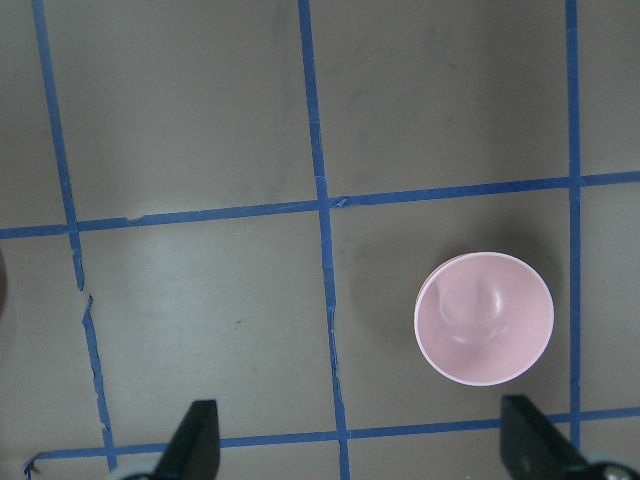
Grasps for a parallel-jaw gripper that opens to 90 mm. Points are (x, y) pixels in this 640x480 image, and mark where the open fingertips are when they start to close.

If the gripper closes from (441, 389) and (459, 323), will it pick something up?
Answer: Yes

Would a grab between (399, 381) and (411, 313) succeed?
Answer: No

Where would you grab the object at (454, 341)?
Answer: [[465, 330], [485, 394]]

